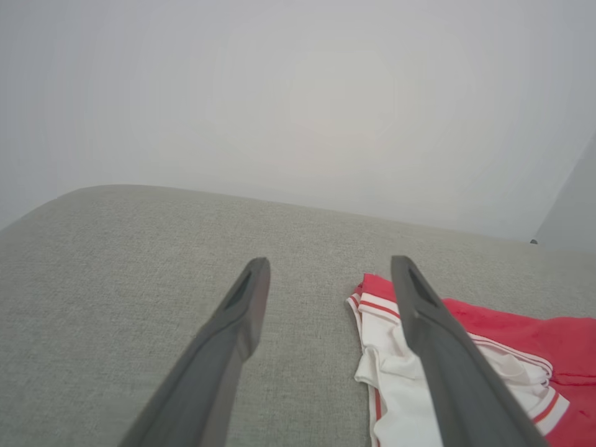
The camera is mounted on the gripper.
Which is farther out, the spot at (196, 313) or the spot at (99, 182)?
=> spot at (99, 182)
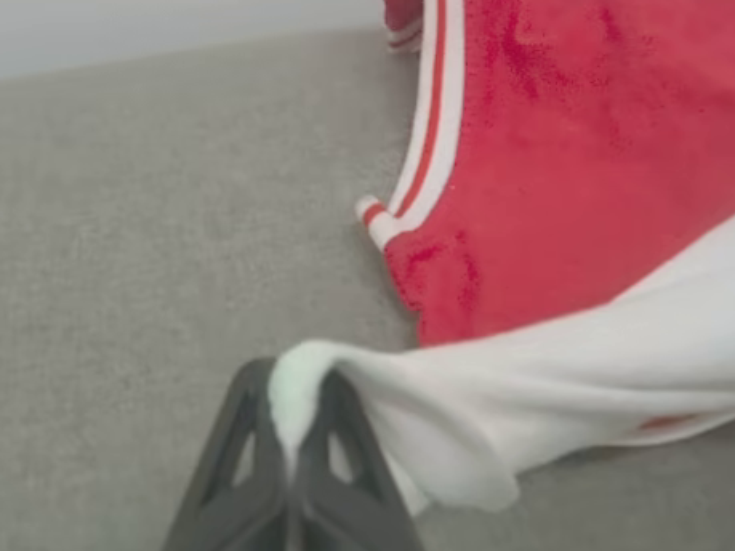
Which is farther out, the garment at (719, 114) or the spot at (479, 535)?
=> garment at (719, 114)
